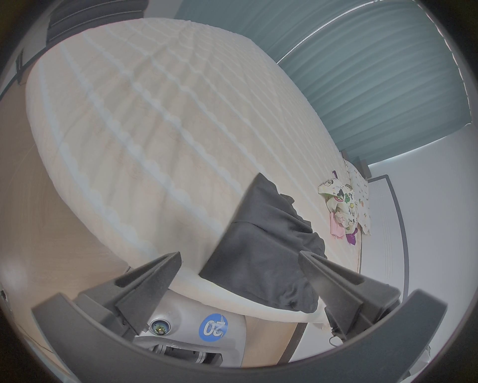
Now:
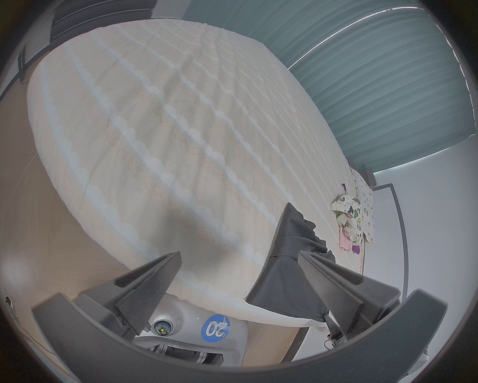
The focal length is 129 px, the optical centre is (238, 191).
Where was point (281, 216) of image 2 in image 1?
[249, 185]
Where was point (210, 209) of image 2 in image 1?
[159, 164]
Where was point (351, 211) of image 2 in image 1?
[341, 194]
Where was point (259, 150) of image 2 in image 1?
[225, 120]
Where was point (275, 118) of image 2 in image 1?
[250, 97]
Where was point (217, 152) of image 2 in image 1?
[175, 117]
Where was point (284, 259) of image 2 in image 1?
[250, 230]
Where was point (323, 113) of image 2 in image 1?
[313, 106]
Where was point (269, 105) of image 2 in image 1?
[244, 86]
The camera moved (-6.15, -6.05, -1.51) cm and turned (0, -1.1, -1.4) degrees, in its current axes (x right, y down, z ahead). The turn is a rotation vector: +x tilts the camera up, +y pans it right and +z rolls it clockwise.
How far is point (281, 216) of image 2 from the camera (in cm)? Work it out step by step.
In image 1: (249, 185)
Lens distortion: small
Without the rotation = (249, 185) rotated by (0, 1.1, 1.4) degrees = (252, 185)
Shift in y = 185 - 216 = -31 px
Pixels from centre = 185 - 191 = -6 px
Depth = (focal length * move down - pixels from centre * move ahead) / shift = (129 * (-6.05) - (-6) * (-1.51)) / (-31) = (-780.45 - 9.06) / (-31) = -789.51 / (-31) = 25.5 cm
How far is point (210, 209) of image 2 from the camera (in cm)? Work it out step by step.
In image 1: (159, 164)
Lens distortion: too large to triangulate
Depth by eye: about 16.7 cm
